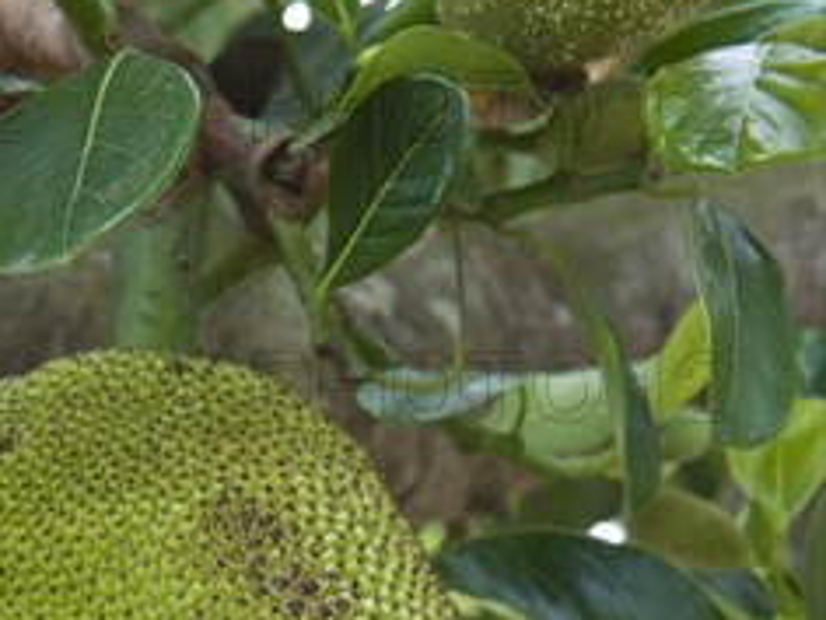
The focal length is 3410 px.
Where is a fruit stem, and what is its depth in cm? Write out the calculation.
Pixel: (159, 278)
Endpoints: (141, 348), (176, 197)
Apparent size = sqrt((176 - 141)^2 + (348 - 197)^2) = 155 px
True size: about 5.7 cm
Depth = focal length * true size / apparent size = 3410 * 5.7 / 155 = 125.4 cm
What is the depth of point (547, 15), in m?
1.146
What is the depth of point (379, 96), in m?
1.164
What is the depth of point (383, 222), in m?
1.171
